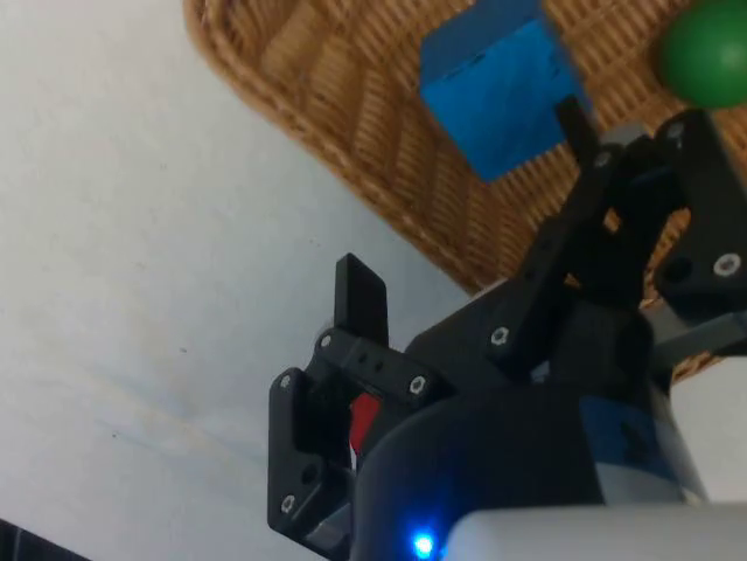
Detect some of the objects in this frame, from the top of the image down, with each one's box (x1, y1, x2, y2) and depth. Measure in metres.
- green ball: [659, 0, 747, 109]; 0.277 m
- wicker basket: [184, 0, 747, 291]; 0.302 m
- blue cube: [420, 0, 588, 181]; 0.263 m

